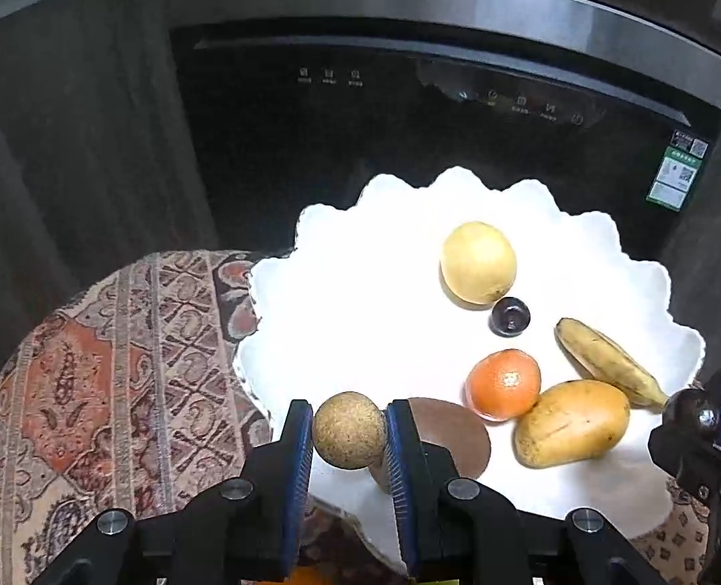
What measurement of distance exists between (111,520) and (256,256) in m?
0.300

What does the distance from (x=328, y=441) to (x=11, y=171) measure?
407 mm

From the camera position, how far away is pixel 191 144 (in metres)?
0.490

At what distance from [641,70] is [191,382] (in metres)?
0.449

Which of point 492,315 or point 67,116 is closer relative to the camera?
point 492,315

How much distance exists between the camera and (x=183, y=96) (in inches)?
17.21

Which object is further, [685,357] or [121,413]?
[121,413]

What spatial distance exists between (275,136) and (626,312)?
0.401m

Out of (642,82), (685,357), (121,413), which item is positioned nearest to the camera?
(685,357)

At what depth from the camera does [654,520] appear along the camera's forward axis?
13.3cm

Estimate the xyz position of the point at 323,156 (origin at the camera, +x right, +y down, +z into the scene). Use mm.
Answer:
(-41, -156, 452)

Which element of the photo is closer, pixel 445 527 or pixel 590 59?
pixel 445 527

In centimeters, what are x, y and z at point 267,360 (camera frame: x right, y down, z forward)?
(-4.9, 3.6, 21.1)

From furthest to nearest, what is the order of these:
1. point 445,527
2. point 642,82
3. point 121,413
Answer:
point 642,82 > point 121,413 > point 445,527

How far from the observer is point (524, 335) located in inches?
11.00

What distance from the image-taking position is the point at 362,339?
27.0 cm

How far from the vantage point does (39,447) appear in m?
0.216

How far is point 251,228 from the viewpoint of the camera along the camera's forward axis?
57.5cm

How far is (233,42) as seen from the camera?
14.68 inches

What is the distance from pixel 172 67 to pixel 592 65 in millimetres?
457

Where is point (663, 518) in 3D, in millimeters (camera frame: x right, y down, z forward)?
(142, 103, 130)

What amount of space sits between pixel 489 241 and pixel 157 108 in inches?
17.36

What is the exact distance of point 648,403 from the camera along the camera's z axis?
0.202 meters
